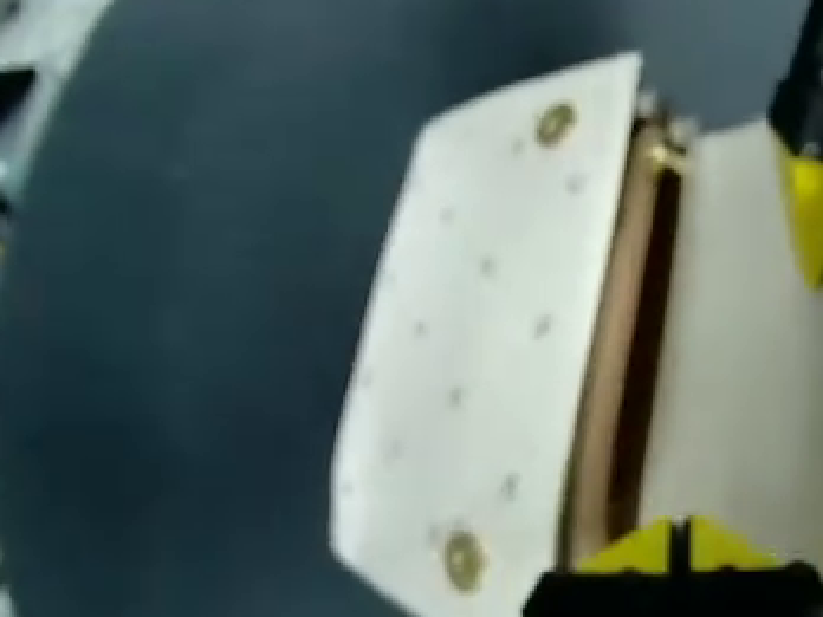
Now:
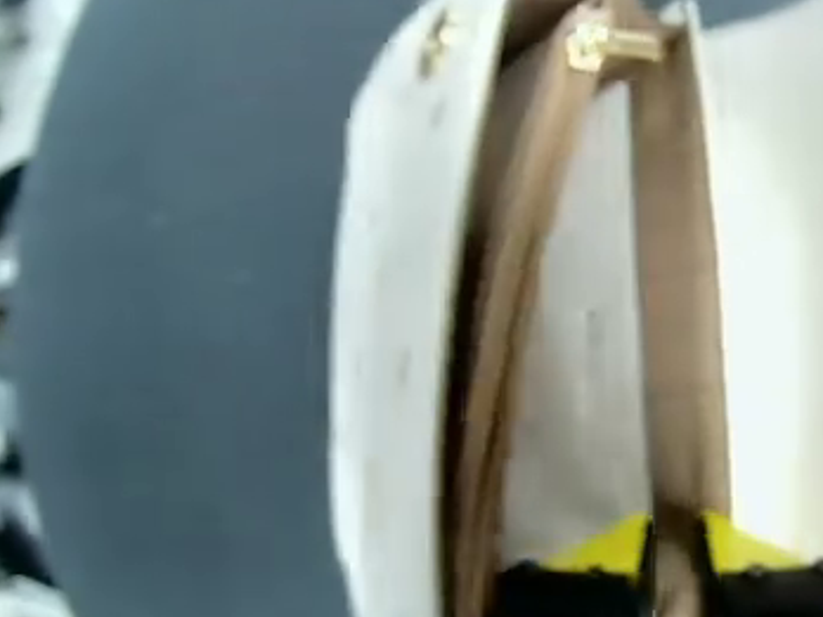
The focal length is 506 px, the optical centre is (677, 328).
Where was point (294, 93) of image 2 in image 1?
[317, 101]
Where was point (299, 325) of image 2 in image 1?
[277, 295]
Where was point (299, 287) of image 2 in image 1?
[285, 263]
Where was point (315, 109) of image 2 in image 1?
[331, 121]
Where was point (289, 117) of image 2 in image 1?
[309, 120]
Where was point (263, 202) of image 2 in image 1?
[272, 184]
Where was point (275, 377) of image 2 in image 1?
[246, 333]
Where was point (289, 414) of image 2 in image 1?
[250, 368]
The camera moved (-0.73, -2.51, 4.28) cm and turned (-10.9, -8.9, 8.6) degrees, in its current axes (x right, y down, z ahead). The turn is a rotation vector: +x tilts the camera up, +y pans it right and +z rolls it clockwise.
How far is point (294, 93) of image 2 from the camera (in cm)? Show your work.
Match in image 1: (317, 101)
Lens distortion: too large to triangulate
Depth ~ 15.7 cm
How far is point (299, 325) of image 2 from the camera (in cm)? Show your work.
Match in image 1: (277, 295)
Lens distortion: too large to triangulate
Depth ~ 16.3 cm
